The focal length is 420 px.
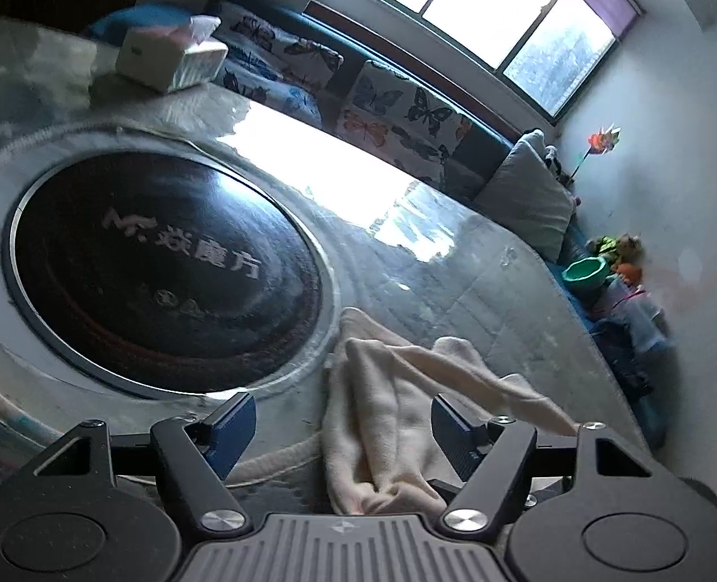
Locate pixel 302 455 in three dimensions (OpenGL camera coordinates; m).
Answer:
(-0.028, -0.083, -0.197)

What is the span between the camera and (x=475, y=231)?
24.64 inches

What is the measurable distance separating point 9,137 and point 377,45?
7.266 ft

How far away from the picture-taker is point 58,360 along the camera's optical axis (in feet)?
0.51

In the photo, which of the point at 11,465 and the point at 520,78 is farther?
the point at 520,78

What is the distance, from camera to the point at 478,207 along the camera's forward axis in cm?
212.0

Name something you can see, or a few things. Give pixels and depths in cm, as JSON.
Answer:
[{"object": "quilted grey table", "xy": [483, 265], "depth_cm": 53.6}, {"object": "round black hob", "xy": [163, 271], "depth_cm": 23.3}, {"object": "cream fleece garment", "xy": [387, 411], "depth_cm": 21.7}]

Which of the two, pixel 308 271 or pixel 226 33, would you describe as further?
pixel 226 33

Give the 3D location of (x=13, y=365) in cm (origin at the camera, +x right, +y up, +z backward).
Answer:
(-15.4, -3.2, -13.6)

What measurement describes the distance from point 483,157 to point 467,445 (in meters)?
2.20

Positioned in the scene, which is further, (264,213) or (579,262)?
(579,262)

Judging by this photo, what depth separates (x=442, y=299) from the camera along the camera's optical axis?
40.0 centimetres

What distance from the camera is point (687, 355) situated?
1572mm

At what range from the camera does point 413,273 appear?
0.40 m

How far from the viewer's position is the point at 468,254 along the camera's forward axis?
53.2cm

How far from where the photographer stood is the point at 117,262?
216 mm

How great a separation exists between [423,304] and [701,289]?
2096mm

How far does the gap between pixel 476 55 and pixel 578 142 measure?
0.97 metres
